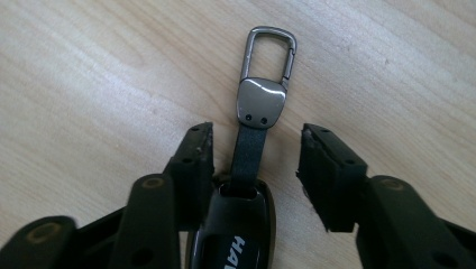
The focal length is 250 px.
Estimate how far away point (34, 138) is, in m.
0.117
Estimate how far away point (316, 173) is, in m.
0.083
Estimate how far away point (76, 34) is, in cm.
10.7
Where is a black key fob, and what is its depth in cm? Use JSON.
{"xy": [231, 242], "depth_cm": 8.8}
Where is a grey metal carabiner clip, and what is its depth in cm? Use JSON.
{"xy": [262, 92], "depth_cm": 10.4}
